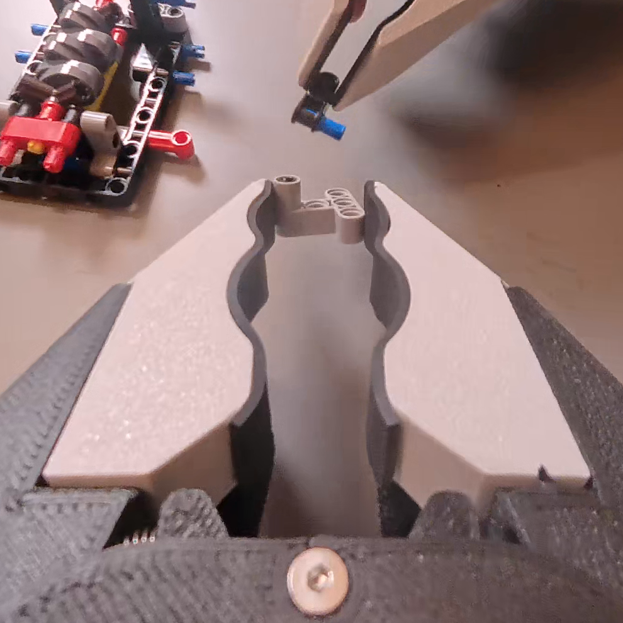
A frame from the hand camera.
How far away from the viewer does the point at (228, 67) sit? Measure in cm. 20.0cm
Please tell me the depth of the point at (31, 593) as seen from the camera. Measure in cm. 5.8cm
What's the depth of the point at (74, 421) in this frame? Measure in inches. 2.9in
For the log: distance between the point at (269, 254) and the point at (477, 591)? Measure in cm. 13.5cm
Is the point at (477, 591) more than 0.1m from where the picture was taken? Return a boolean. false
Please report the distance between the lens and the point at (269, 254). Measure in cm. 17.6cm
